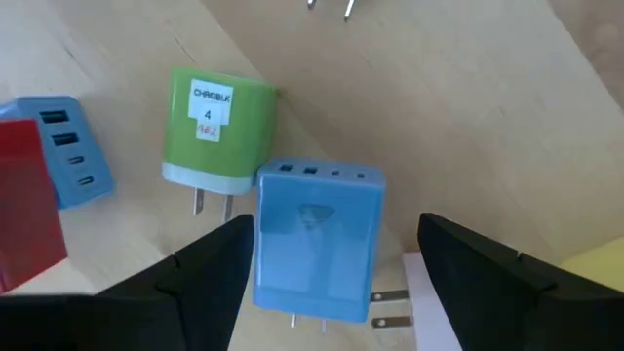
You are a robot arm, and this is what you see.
> Camera distance of the spot at pixel (503, 301)? No need to be exact.
7 cm
> What's the camera depth reading for the blue charger at (317, 239)? No need to be exact.
11 cm
> how about the spot at pixel (361, 26), is it farther than 20 cm from the camera
No
